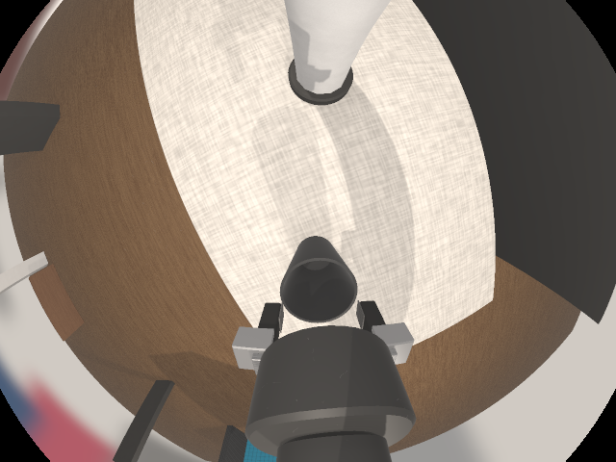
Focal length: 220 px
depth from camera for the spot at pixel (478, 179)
29.2 cm
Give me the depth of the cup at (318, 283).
29.8 cm
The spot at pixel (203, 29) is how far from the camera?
21.9 cm
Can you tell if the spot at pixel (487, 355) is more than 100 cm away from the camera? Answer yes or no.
yes
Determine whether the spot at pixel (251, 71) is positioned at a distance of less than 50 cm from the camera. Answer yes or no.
yes
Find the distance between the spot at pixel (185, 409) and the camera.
159.6 cm
